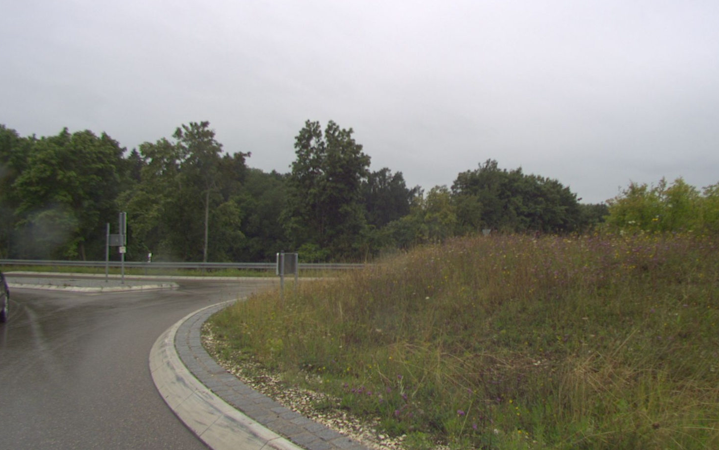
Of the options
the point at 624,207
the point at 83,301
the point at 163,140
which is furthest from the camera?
the point at 163,140

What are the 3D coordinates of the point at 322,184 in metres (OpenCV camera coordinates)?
(-2.80, -3.03, 37.93)

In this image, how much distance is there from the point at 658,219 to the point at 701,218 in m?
1.57

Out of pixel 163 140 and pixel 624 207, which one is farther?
pixel 163 140

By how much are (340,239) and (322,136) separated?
8373 millimetres

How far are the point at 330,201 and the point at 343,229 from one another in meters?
2.41

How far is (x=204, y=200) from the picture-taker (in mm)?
43954

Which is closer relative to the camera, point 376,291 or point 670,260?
point 670,260

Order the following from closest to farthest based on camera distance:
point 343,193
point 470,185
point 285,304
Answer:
point 285,304
point 343,193
point 470,185

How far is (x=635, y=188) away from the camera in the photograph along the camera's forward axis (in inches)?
479

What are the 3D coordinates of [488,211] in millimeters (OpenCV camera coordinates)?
(13471, -1370, 50549)

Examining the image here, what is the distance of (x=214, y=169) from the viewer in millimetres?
40587

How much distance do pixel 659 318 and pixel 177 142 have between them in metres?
41.9

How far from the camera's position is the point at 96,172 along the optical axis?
4843 cm

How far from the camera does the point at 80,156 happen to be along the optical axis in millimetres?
44080

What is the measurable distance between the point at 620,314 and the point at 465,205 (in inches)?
1735

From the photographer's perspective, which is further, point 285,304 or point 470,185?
point 470,185

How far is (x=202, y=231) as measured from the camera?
46634 mm

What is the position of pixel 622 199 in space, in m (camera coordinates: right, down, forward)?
(6.90, -0.65, 12.50)

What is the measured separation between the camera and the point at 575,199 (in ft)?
232

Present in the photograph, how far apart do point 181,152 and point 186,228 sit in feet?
23.6

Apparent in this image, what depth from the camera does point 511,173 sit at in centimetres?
5857

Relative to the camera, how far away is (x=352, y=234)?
3655cm
